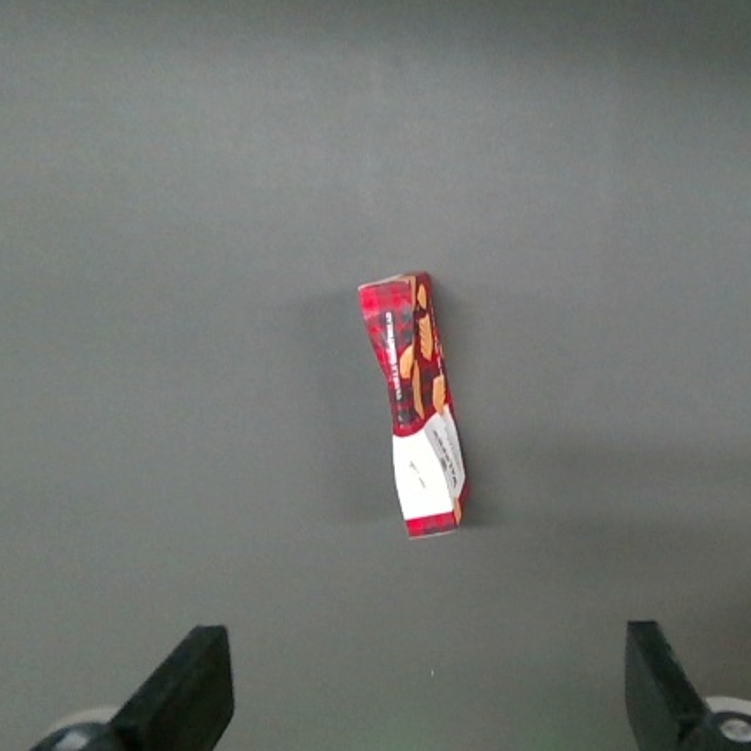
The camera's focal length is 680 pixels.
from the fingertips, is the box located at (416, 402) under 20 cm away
no
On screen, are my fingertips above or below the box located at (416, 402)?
below
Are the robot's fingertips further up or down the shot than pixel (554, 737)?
up
